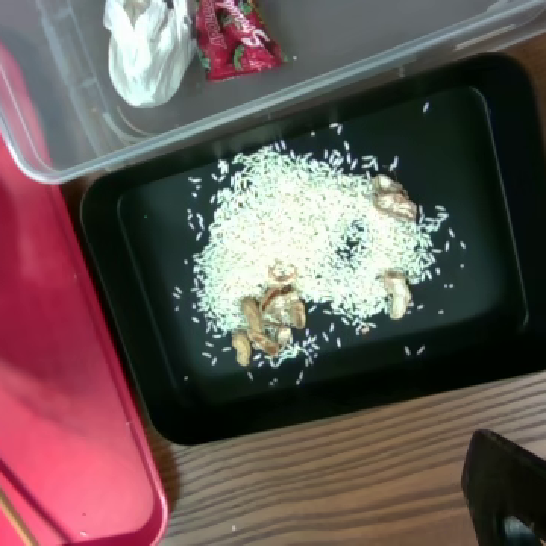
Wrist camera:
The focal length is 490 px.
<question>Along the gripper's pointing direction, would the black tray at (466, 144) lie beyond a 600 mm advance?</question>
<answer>nope</answer>
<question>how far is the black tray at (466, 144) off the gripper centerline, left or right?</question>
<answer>right 5.8 in</answer>
